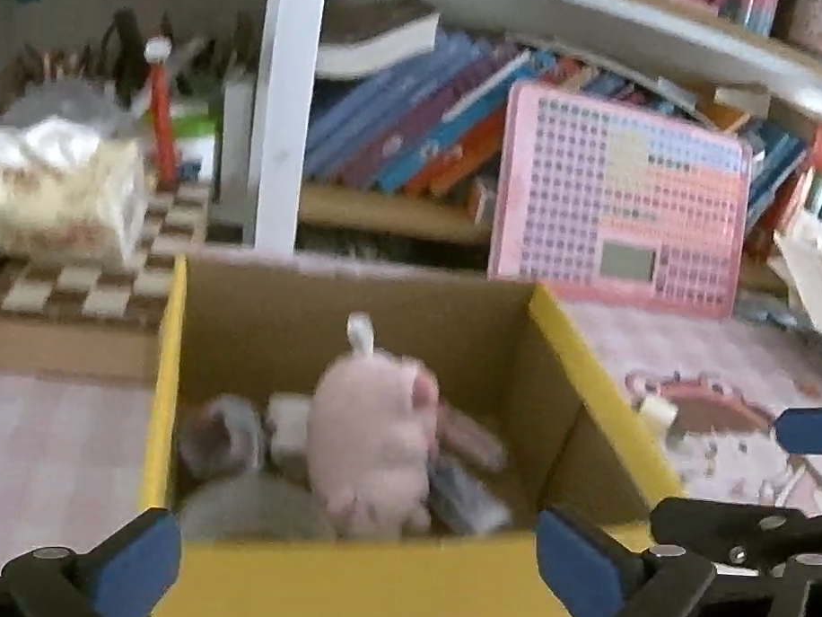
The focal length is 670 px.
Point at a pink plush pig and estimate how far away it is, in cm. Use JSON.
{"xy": [376, 401], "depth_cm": 35.1}
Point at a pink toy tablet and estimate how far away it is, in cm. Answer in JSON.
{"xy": [620, 203], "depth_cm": 66.8}
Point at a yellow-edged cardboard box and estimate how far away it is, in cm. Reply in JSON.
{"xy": [257, 616], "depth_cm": 25.4}
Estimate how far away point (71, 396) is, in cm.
44.5
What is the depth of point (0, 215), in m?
0.442
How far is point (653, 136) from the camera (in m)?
0.658
